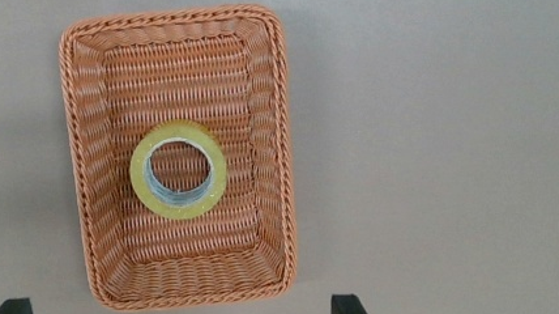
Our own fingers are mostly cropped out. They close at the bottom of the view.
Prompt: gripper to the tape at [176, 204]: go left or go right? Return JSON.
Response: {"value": "left"}

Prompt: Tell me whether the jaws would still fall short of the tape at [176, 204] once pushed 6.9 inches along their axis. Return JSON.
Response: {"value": true}

